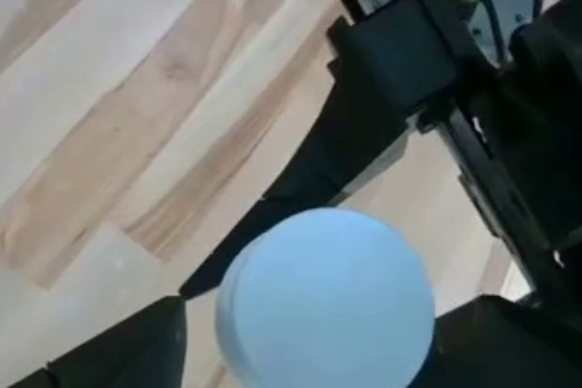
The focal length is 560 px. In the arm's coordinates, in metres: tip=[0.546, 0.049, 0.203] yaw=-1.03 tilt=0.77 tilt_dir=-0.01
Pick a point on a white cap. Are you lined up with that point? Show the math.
White cap: pixel (326, 311)
Going straight down, the gripper lands at: (346, 324)
Gap right in the image ≈ -0.010 m
Gap up in the image ≈ 0.000 m
Image right, in the arm's axes = (cos(yaw), sin(yaw)) = (cos(-1.03), sin(-1.03)) = (0.515, -0.857)
Image up, in the arm's axes = (-sin(yaw), cos(yaw)) = (0.857, 0.515)
Move = gap right × image right + gap up × image up = -0.010 × (0.515, -0.857) + 0.000 × (0.857, 0.515) = (-0.005, 0.009) m
Goal = tip + move = (0.546, 0.049) + (-0.005, 0.009) = (0.541, 0.058) m
Distance to move = √((-0.005)² + 0.009²) = 0.010 m
Lined up (within 0.02 m)? 0.010 < 0.02, so yes
